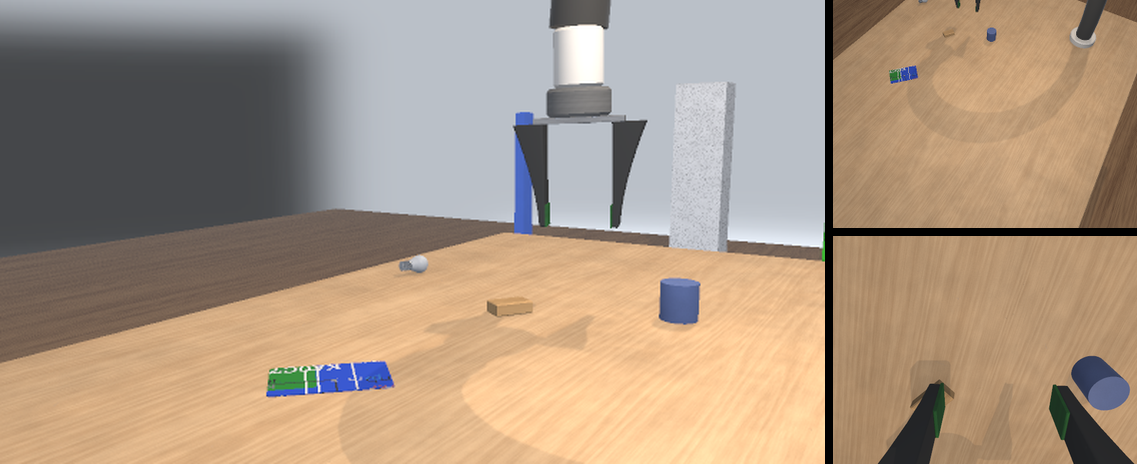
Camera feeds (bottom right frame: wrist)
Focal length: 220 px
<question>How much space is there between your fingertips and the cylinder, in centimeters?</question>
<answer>approximately 9.8 centimeters</answer>
